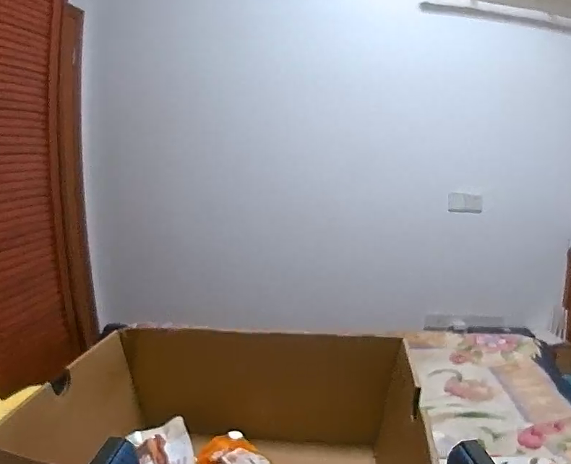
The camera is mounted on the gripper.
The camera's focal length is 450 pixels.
A string stretched from the spot at [303, 389] to the spot at [269, 245] would measure 1.8 m.
A string stretched from the spot at [174, 269] to the spot at [337, 219] would measure 0.9 m.
A string stretched from the spot at [506, 205] to the spot at [151, 127] would measure 1.8 m.
The spot at [303, 389] lies at roughly 0.4 m from the camera.
The camera sees the spot at [506, 205] at a depth of 2.0 m.
